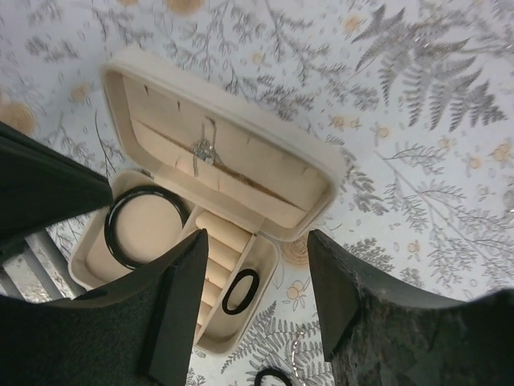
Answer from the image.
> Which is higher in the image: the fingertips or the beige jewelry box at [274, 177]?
the beige jewelry box at [274, 177]
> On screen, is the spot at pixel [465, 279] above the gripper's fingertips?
no
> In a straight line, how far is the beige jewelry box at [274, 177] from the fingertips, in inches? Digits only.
2.8
